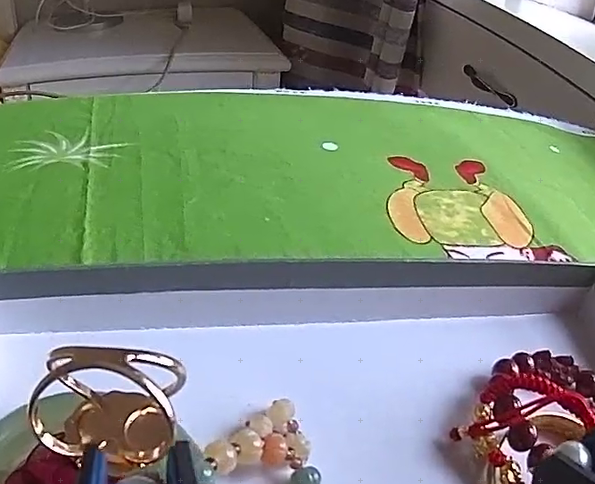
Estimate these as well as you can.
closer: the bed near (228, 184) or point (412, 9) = the bed near (228, 184)
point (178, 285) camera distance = 199 millimetres
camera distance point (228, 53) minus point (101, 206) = 691 millimetres
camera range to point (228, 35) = 1052 millimetres
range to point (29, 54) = 901 millimetres
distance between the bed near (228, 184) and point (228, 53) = 733 millimetres
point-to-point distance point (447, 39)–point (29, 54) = 730 millimetres
